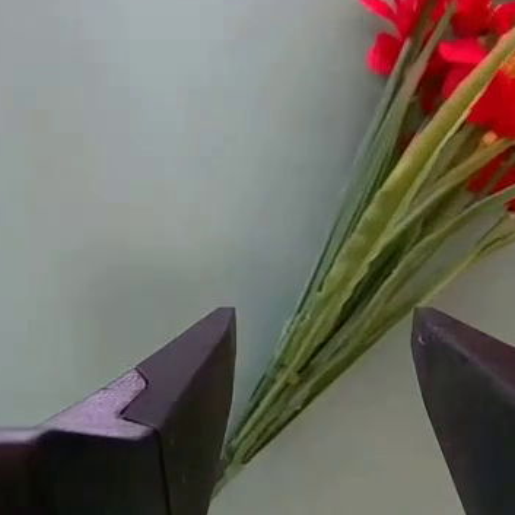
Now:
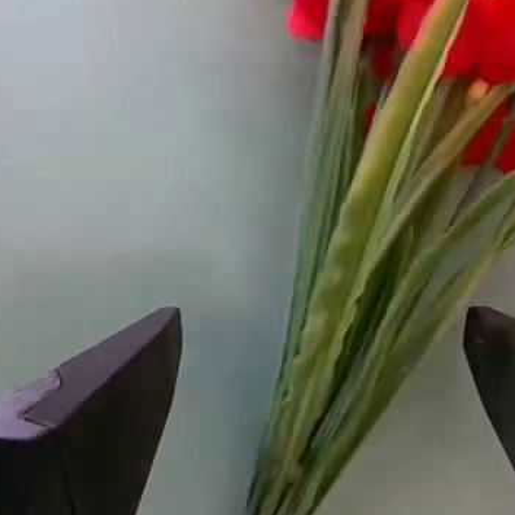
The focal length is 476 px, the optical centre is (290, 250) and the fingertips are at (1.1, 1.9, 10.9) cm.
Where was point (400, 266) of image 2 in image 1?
[404, 247]
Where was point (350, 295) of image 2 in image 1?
[366, 258]
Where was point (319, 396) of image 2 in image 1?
[326, 326]
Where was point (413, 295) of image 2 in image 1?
[408, 271]
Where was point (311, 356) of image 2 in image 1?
[328, 294]
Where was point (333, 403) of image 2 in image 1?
[335, 334]
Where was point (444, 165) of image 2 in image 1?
[455, 183]
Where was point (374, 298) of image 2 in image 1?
[379, 267]
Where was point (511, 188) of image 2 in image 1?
[494, 203]
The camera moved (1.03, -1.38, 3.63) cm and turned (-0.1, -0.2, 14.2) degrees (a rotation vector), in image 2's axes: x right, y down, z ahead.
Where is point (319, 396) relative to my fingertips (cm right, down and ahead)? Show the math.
Same point in image 1: (326, 326)
Lens distortion: small
Corrected for the turn = (326, 326) rotated by (0.1, 0.2, -14.2) degrees = (345, 314)
Disparity in y = 314 - 396 = -82 px
Pixels from centre = 314 - 250 = 64 px
Depth = (focal length * move down - pixels from centre * move ahead) / disparity = (476 * (-1.38) - 64 * 3.63) / (-82) = (-656.88 - 232.32) / (-82) = -889.2 / (-82) = 10.8 cm
Right of the camera = (x - centre x) * depth / focal length = (319 - 290) * 10.8 / 476 = 0.7 cm
Down from the camera = (y - centre y) * depth / focal length = (396 - 250) * 10.8 / 476 = 3.3 cm
From the fingertips = (right, down, depth) - fingertips = (0.7, 3.3, 10.8) - (1.1, 1.9, 10.9) = (-0.4, 1.4, -0.1) cm
Would closing now pinch that exact spot? maybe
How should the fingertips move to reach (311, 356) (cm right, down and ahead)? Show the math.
Same point in image 1: (328, 294)
Lens distortion: small
Corrected for the turn = (328, 294) rotated by (0.1, 0.2, -14.2) degrees = (339, 282)
Disparity in y = 282 - 356 = -74 px
Pixels from centre = 282 - 250 = 32 px
Depth = (focal length * move down - pixels from centre * move ahead) / disparity = (476 * (-1.38) - 32 * 3.63) / (-74) = (-656.88 - 116.16) / (-74) = -773.04 / (-74) = 10.4 cm
Right of the camera = (x - centre x) * depth / focal length = (311 - 290) * 10.4 / 476 = 0.5 cm
Down from the camera = (y - centre y) * depth / focal length = (356 - 250) * 10.4 / 476 = 2.3 cm
From the fingertips = (right, down, depth) - fingertips = (0.5, 2.3, 10.4) - (1.1, 1.9, 10.9) = (-0.6, 0.4, -0.5) cm
Would closing now pinch that exact spot? yes
